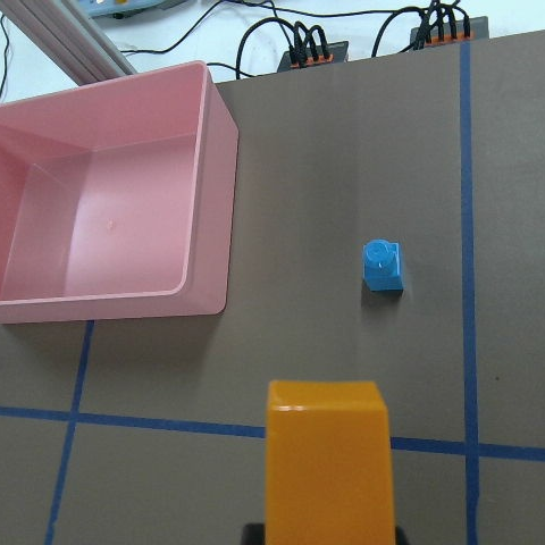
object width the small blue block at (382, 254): 3.2 cm
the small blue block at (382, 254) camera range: 43.7 cm
